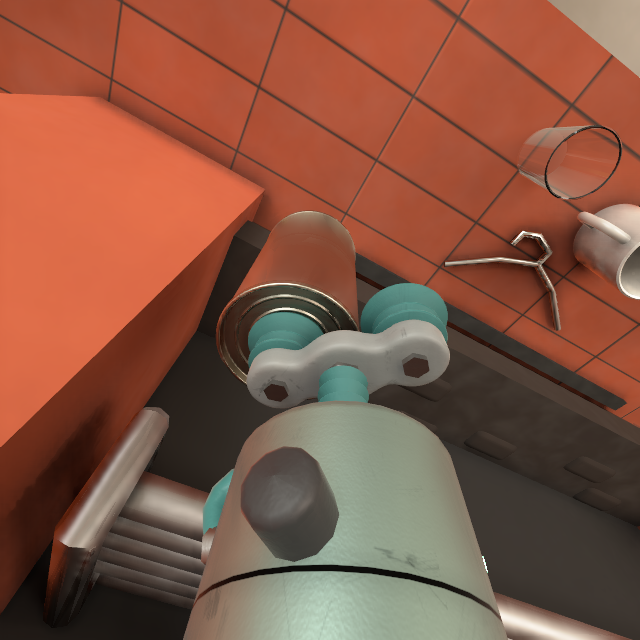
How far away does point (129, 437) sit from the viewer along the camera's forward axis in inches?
6.68

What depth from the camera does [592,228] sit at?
41.4 cm

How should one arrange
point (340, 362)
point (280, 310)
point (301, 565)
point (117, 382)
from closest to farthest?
point (301, 565) → point (340, 362) → point (280, 310) → point (117, 382)

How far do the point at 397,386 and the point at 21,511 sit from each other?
40.3cm

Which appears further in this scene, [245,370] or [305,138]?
[305,138]

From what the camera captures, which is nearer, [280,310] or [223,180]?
[280,310]

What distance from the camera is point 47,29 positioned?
1.204 feet

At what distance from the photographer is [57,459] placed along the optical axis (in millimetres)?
164

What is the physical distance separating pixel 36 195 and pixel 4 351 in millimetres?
133

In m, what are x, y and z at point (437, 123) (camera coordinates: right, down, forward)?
(0.138, -0.231, 0.386)

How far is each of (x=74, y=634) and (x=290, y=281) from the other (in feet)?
0.865

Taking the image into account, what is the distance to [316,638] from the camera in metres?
0.037

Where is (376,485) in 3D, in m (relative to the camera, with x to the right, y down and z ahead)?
(0.009, 0.026, 0.052)

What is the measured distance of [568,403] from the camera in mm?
481

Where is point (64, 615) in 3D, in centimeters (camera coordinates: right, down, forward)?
(-14.5, 16.7, 18.6)

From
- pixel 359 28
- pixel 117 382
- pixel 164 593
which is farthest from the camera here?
pixel 359 28

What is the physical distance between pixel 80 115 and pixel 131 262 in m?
0.246

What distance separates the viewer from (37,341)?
14.0cm

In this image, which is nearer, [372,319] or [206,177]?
[372,319]

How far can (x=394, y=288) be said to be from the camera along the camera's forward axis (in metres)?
0.119

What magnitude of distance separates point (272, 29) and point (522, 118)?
0.295 metres

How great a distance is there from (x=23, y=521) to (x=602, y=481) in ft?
2.428

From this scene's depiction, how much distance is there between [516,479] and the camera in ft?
1.772
